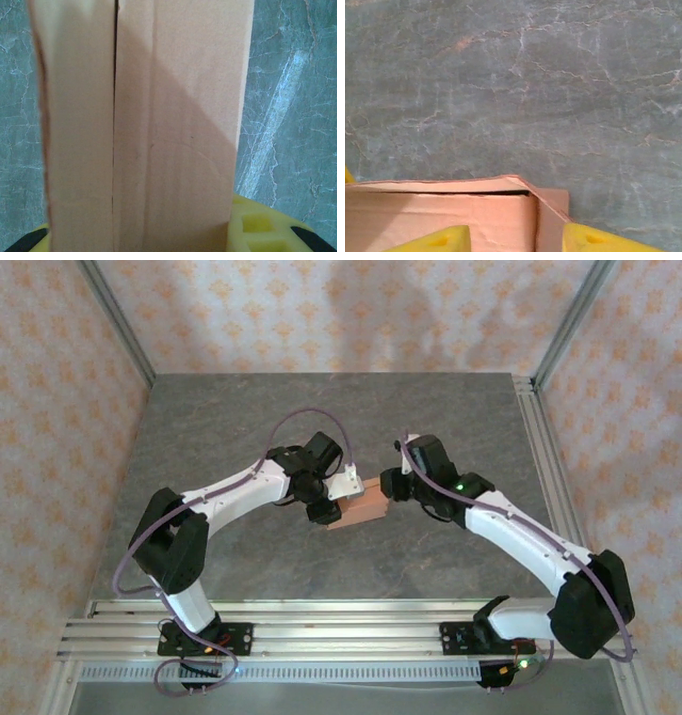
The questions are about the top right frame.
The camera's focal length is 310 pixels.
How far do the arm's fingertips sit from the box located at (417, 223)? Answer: 80 mm
